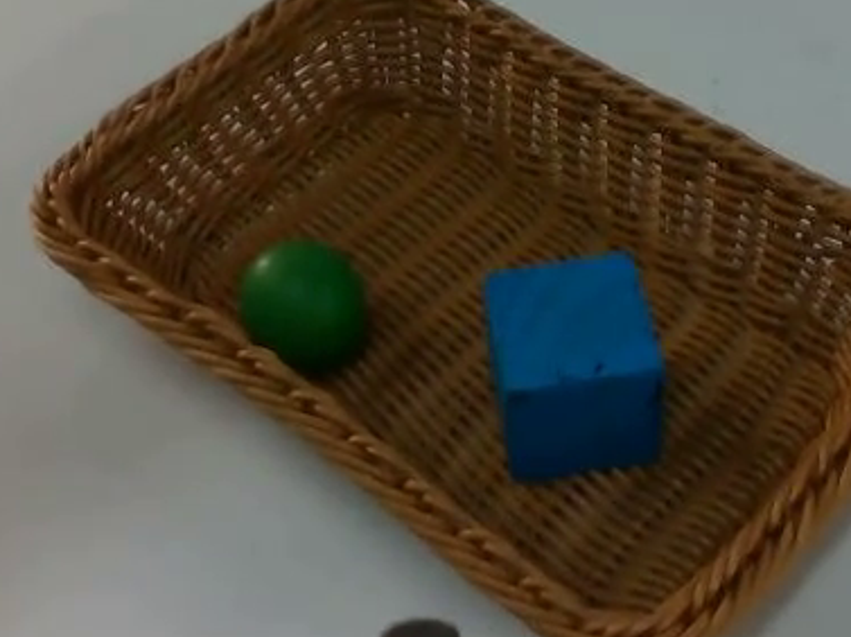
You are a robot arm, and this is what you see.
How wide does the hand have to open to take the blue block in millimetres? 52 mm
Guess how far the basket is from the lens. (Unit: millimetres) 576 mm
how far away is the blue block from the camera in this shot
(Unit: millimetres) 421 mm
